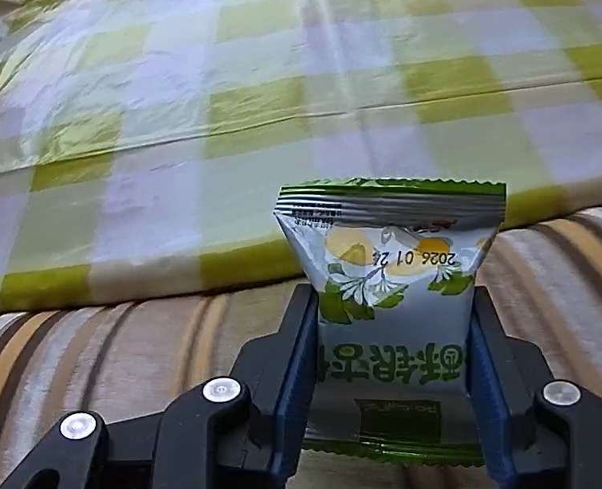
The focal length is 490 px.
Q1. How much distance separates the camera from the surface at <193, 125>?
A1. About 0.267 meters.

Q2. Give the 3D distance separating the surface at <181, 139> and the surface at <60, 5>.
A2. About 0.273 meters.

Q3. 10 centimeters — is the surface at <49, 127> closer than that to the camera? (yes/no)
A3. No.

